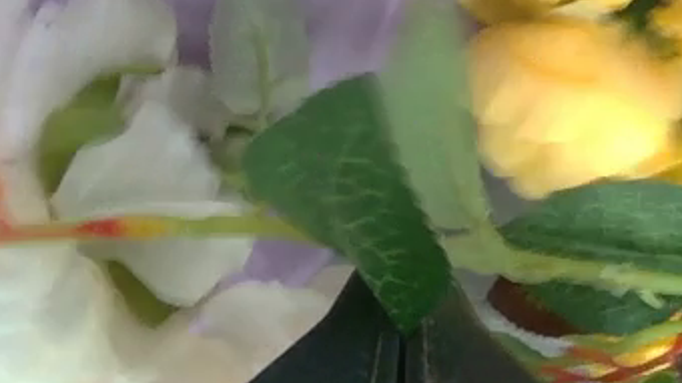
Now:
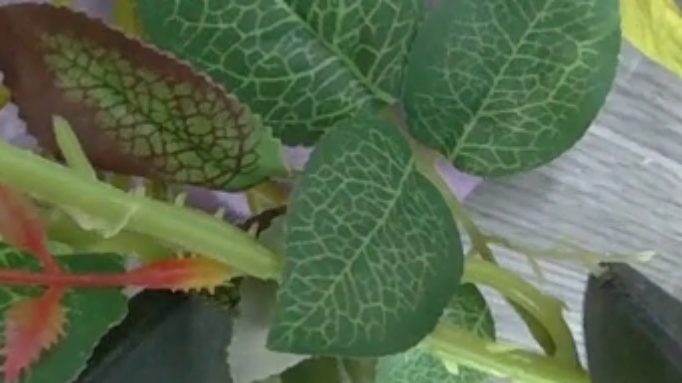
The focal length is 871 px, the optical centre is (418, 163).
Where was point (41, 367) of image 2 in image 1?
on the gripper
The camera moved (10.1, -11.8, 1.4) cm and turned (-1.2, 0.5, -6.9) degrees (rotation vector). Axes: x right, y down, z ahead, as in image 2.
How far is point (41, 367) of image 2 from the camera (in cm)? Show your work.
In image 1: it moves with the camera, so can't triangulate
Depth ≈ 9.1 cm
